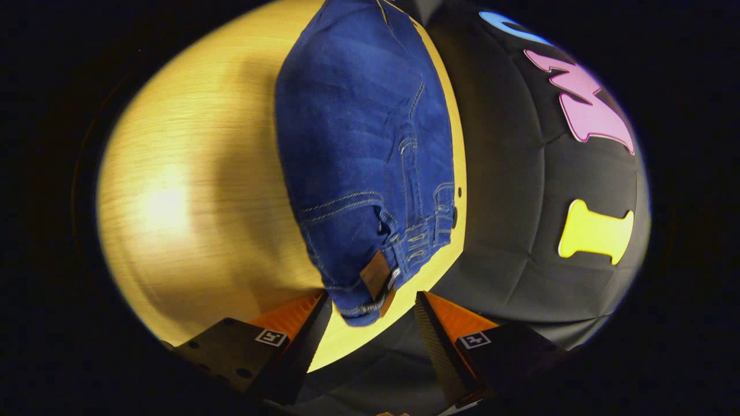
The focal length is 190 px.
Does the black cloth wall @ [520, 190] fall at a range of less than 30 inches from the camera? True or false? true
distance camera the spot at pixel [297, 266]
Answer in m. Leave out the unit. 0.127
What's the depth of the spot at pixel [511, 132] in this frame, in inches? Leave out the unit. 14.2
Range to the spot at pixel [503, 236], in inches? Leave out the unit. 18.0
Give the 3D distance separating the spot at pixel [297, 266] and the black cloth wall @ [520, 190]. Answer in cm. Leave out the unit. 55.1
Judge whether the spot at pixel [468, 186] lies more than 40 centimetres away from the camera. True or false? true
